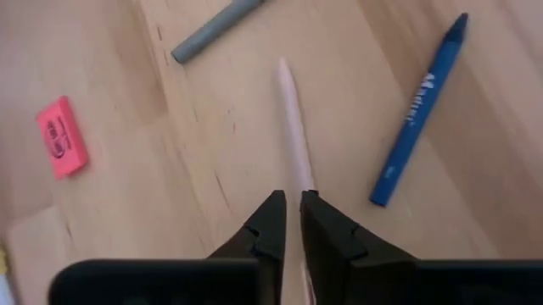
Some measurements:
[request] If the picture were mirrored vertically, on which side of the grey stick at pixel <214, 31> would the pink eraser show up, left or right?
[reply] Left.
[request] The arm sets a ruler down so it separates the thin pale pink stick at pixel <293, 119> from the pink eraser. Which side of the ruler is the pink eraser on in the image, right or left?
[reply] Left.
[request] Ranking the objects by how close they appear to the image's bottom edge, closest first, does the grey stick at pixel <214, 31> rank above the blue crayon?
[reply] No.
[request] Which way in the image should the blue crayon be dragged so it ends up nearer the grey stick at pixel <214, 31>, right or left?
[reply] Left.
[request] Treating the image as a 2D array with row 0 at the bottom, is the blue crayon in a lower-numbered row than the grey stick at pixel <214, 31>?
[reply] Yes.
[request] To tow the blue crayon closer to the centre of the photo, which side of it should the rope be tied to, right or left?
[reply] Left.
